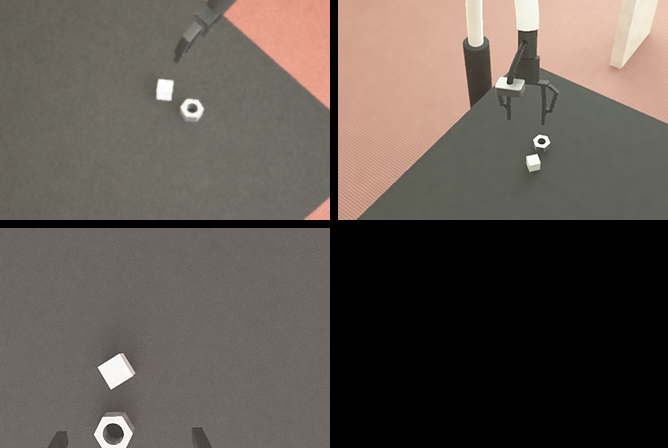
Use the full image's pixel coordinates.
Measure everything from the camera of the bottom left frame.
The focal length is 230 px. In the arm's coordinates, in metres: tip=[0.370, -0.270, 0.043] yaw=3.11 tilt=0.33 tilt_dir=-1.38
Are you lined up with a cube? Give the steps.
Cube: pixel (117, 370)
Where the gripper would land: (143, 393)
Gap right in the picture ≈ -0.026 m
Gap up in the picture ≈ 0.031 m
Picture right, in the arm's axes = (cos(yaw), sin(yaw)) = (cos(3.11), sin(3.11)) = (-1.000, 0.032)
Picture up, in the arm's axes = (-sin(yaw), cos(yaw)) = (-0.032, -1.000)
Move = gap right * picture right + gap up * picture up = -0.026 * (-1.000, 0.032) + 0.031 * (-0.032, -1.000) = (0.025, -0.032) m
Target = tip + move = (0.370, -0.270) + (0.025, -0.032) = (0.395, -0.302) m
Length of the move = sqrt(0.025^2 + (-0.032)^2) = 0.041 m
Lined up (within 0.02 m)? 0.041 >= 0.02, so no
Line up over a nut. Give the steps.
Nut: pixel (107, 438)
Where the gripper would land: (143, 393)
Gap right in the picture ≈ -0.043 m
Gap up in the picture ≈ -0.048 m
Picture right, in the arm's axes = (cos(yaw), sin(yaw)) = (cos(3.11), sin(3.11)) = (-1.000, 0.032)
Picture up, in the arm's axes = (-sin(yaw), cos(yaw)) = (-0.032, -1.000)
Move = gap right * picture right + gap up * picture up = -0.043 * (-1.000, 0.032) + (-0.048) * (-0.032, -1.000) = (0.045, 0.047) m
Target = tip + move = (0.370, -0.270) + (0.045, 0.047) = (0.415, -0.223) m
Length of the move = sqrt(0.045^2 + 0.047^2) = 0.065 m
Already lined up (within 0.02 m)? 0.065 >= 0.02, so no
